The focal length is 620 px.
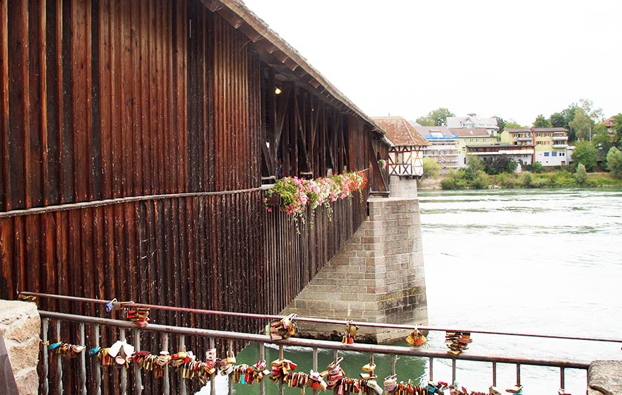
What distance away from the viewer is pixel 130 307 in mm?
3321

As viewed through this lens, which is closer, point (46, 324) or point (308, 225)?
point (46, 324)

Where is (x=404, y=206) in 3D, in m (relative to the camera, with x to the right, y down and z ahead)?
(2.78, 0.27, 18.44)

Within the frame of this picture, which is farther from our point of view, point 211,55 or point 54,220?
point 211,55

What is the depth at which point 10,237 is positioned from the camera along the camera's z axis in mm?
3183

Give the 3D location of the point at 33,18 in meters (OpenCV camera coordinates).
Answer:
(-1.52, -0.98, 3.39)

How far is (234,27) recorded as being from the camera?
6.47 m

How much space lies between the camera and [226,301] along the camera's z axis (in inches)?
241

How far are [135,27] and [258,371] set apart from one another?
2.75m

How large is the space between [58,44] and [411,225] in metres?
15.7

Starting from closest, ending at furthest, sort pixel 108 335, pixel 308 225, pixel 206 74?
pixel 108 335 < pixel 206 74 < pixel 308 225

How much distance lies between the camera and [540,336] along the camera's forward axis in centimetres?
299

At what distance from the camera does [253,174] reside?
7233 mm

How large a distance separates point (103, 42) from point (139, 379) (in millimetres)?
2173

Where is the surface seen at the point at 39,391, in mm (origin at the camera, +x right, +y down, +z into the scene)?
(-1484, 1060, 3376)

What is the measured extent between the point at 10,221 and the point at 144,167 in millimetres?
1523

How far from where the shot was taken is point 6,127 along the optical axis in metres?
3.16

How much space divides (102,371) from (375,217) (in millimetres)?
13518

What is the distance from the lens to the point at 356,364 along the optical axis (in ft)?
49.5

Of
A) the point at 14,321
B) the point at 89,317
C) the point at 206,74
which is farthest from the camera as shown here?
the point at 206,74

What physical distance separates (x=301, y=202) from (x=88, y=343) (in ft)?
15.2

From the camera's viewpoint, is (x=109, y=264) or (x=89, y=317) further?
(x=109, y=264)

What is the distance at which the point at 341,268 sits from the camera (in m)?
17.1
